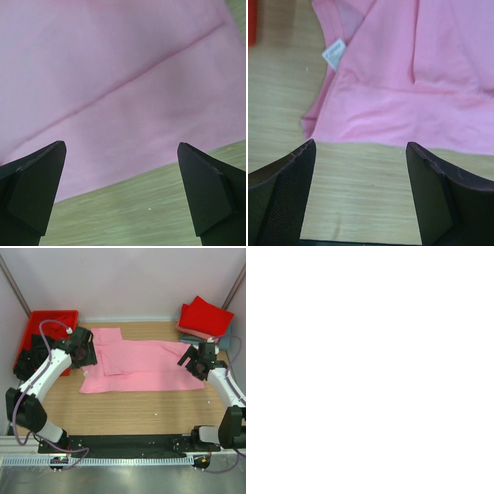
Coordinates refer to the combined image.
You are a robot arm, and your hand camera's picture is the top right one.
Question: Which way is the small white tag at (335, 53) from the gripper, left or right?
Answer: left

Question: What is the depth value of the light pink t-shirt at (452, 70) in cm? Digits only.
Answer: 28.4

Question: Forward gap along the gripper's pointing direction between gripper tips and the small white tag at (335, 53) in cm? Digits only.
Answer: 15.1

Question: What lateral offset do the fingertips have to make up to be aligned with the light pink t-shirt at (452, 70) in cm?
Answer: right by 12.1

